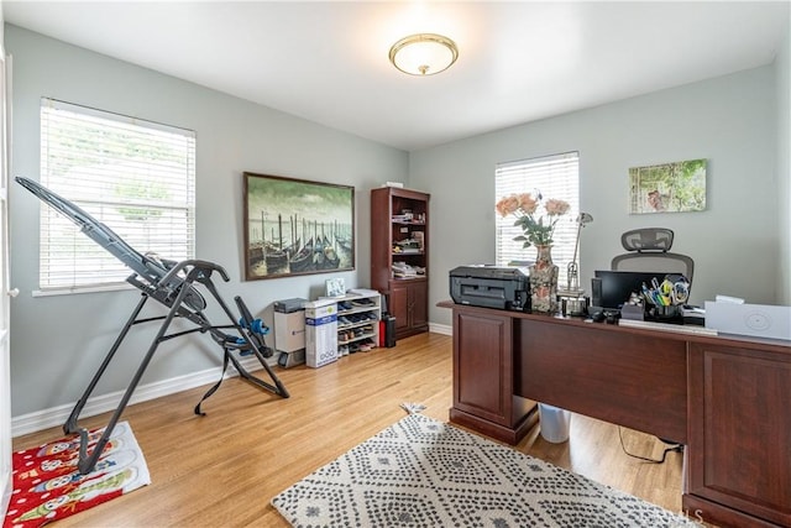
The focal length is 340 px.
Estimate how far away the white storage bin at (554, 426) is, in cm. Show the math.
Opposite edges: (555, 406), (555, 444)
True size ≈ 24.5 cm
Apparent size = 444 - 406 = 38 px
Distance = focal length × true size / apparent size = 340 × 24.5 / 38 = 219.2 cm
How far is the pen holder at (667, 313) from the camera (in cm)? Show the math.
Opposite edges: (646, 311), (682, 314)
True size ≈ 18.4 cm
Apparent size = √((682 - 646)² + (314 - 311)²) = 36 px
Distance = focal length × true size / apparent size = 340 × 18.4 / 36 = 173.8 cm
